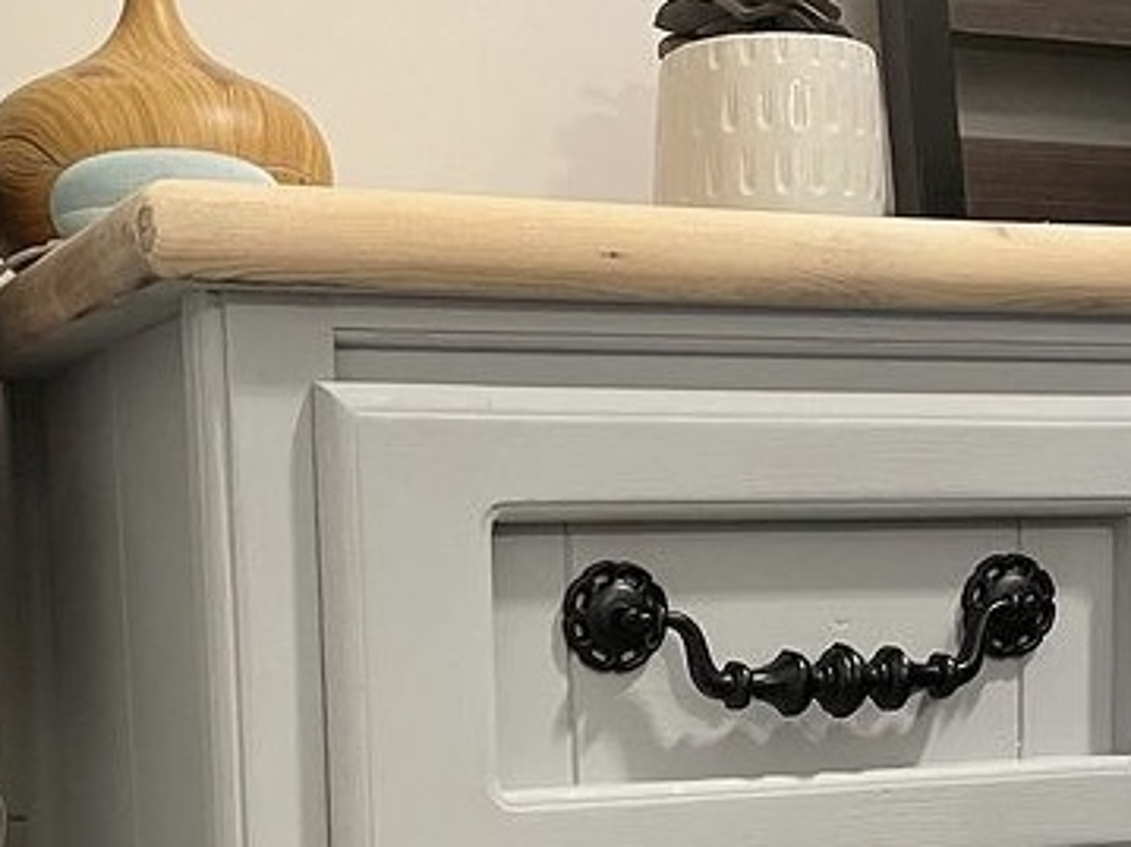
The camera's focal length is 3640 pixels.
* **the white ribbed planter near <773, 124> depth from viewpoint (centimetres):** 151.3
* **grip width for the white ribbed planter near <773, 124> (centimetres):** 9.4
